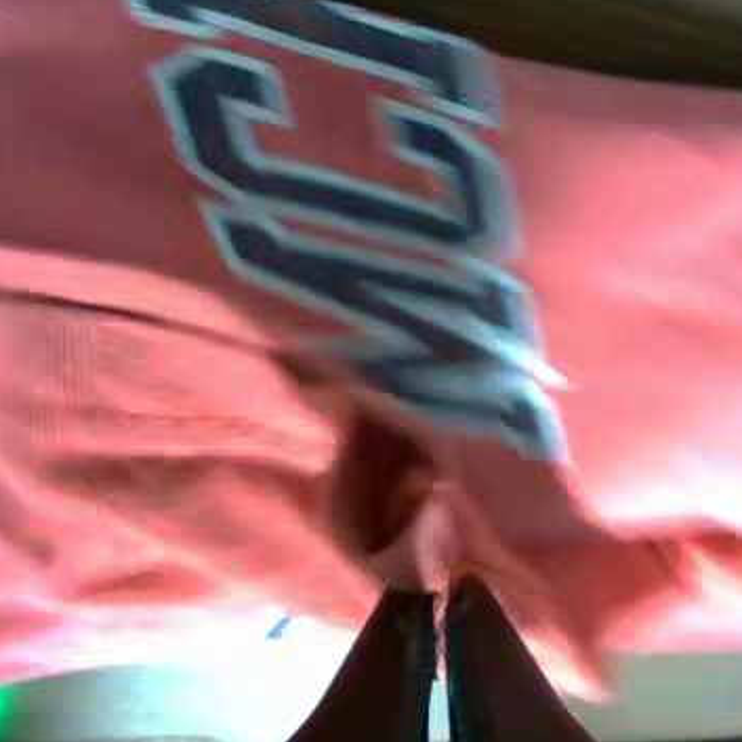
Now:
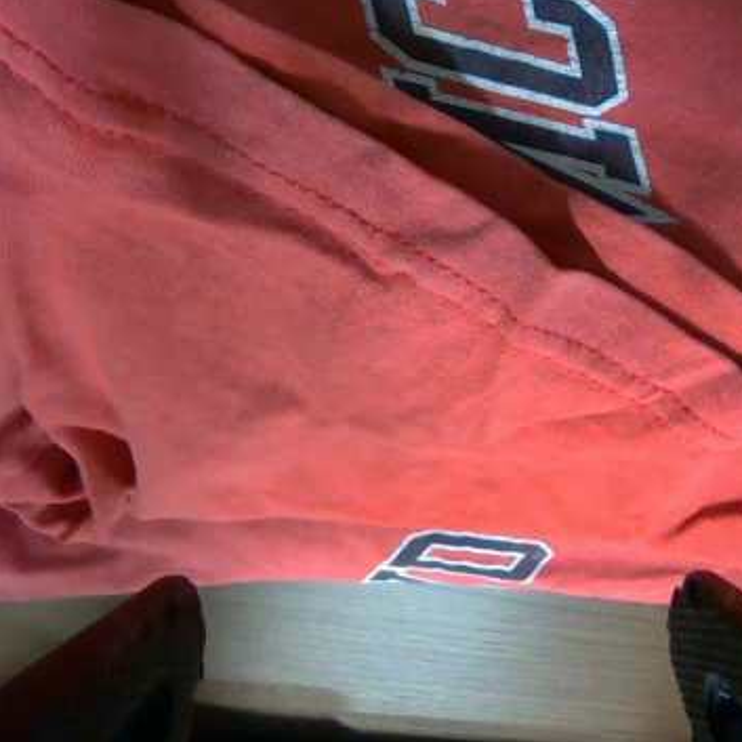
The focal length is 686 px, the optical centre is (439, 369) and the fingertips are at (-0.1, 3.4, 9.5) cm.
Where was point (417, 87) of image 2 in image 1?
[255, 229]
